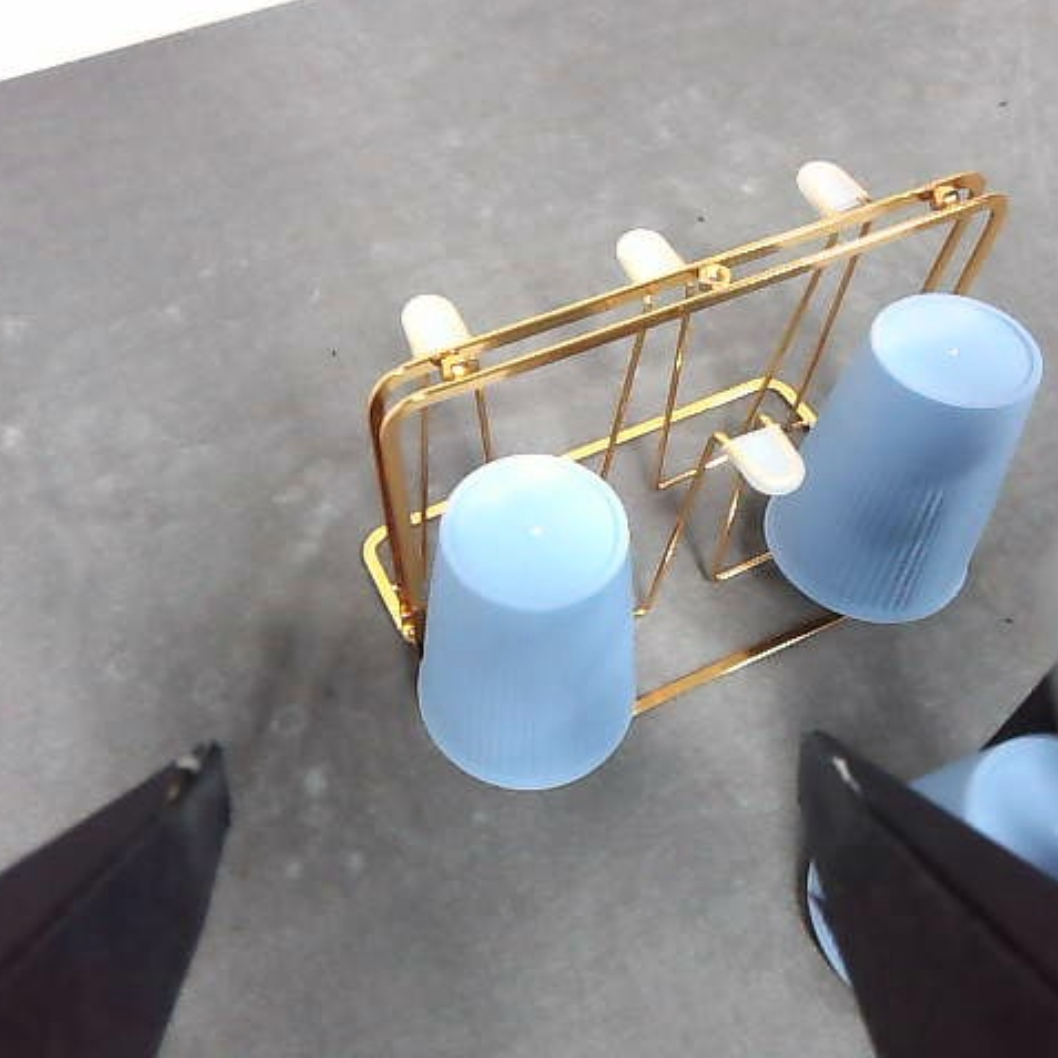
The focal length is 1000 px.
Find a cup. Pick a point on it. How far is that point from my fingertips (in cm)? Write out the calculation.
Where the fingertips would meet: pixel (523, 769), depth ≈ 12.3 cm
Cup: pixel (531, 635), depth ≈ 28.5 cm
Forward = object depth - fingertip depth = 28.5 - 12.3 = 16.2 cm
Right of the fingertips ≈ 0.3 cm
Down from the fingertips ≈ 0.1 cm
Distance = √(forward² + right² + down²) = √(16.2² + 0.3² + 0.1²) = 16.2 cm
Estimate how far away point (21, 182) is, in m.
0.578
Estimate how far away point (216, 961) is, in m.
0.373
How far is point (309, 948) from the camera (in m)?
0.377
